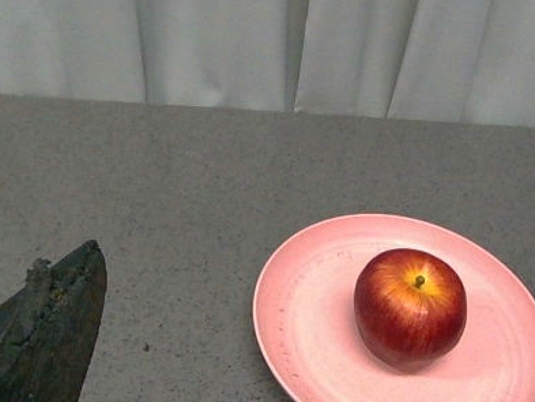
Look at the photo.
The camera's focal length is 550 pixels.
vertically in the picture, does the plate near 482,395 go down or up to reach the apple? Up
With the gripper camera view in mind, would the apple be narrower than 30 mm? True or false? False
Determine whether the plate near 482,395 must move left or right to become horizontally centred in the image. Left
